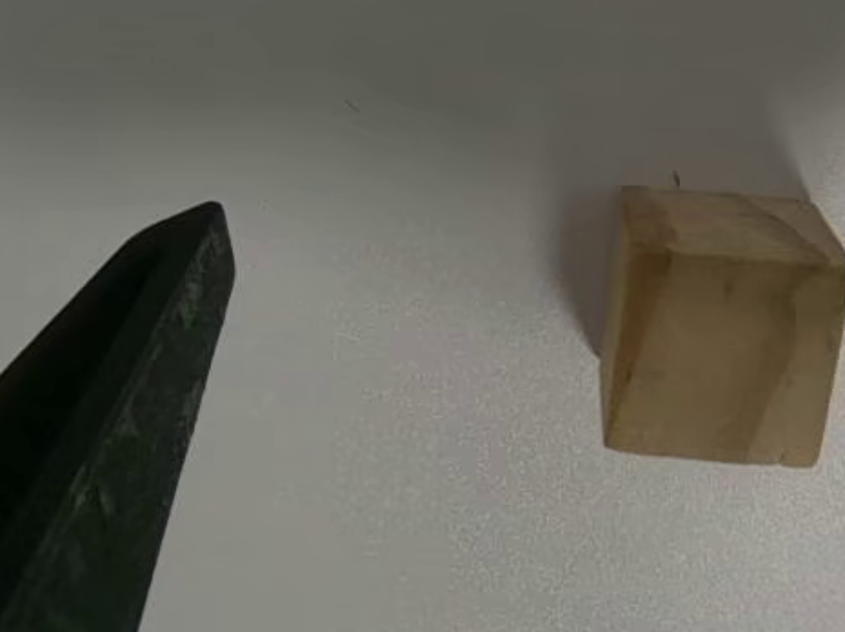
From this photo, how wide is the wooden cube at (725, 325)?
1. 1.9 inches 2. 1.0 inches
2
please estimate depth for the wooden cube at (725, 325)
1. 10.8 inches 2. 5.1 inches 3. 7.4 inches
2
